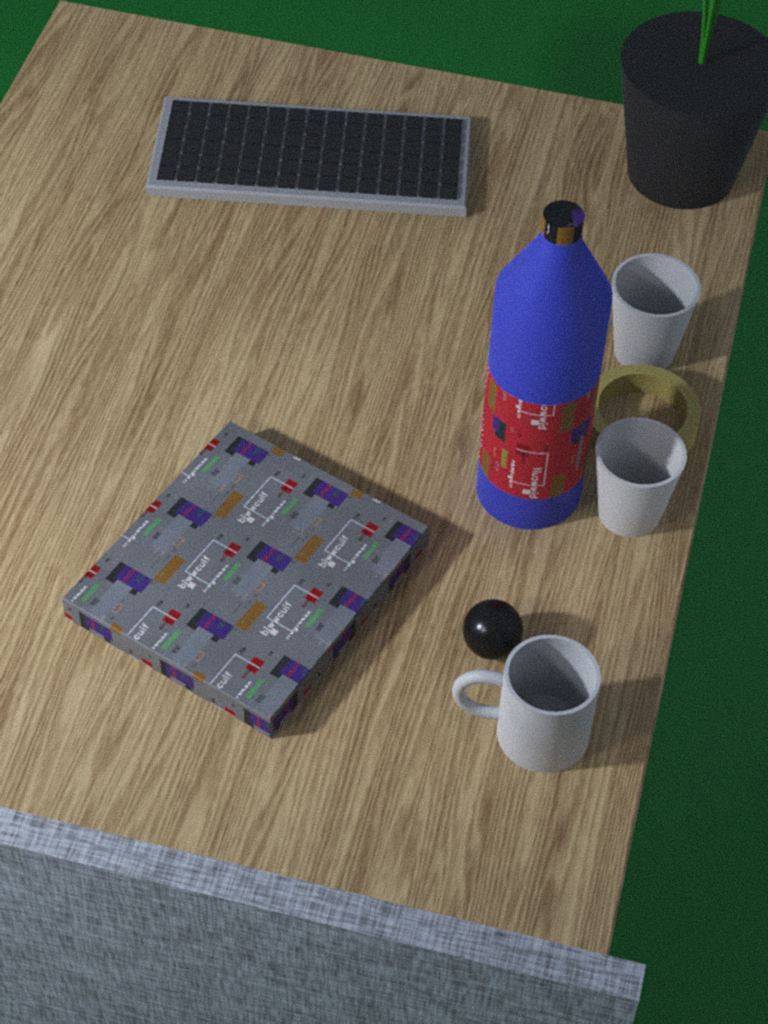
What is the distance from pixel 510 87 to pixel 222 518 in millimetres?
627

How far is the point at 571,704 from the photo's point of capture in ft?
4.99

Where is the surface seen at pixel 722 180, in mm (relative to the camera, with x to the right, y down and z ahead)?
(315, -309, 1847)

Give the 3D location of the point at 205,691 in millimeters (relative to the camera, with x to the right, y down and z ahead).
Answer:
(-136, 137, 1510)

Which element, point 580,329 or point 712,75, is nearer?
point 580,329

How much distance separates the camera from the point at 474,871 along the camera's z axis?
56.56 inches

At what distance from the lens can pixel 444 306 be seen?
5.863 ft

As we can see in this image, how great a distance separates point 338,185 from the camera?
1.86m

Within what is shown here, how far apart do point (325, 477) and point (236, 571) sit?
119 mm

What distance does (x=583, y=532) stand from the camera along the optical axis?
5.352ft

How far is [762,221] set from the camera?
283.9 centimetres

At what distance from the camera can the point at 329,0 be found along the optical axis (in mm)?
3128

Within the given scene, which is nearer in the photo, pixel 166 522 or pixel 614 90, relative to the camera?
pixel 166 522

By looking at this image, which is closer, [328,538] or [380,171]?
[328,538]

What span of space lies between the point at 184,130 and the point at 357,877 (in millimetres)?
807

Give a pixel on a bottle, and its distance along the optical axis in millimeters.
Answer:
(543, 375), 1484 millimeters

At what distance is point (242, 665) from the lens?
1.51 m

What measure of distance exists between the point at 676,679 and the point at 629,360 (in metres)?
0.71
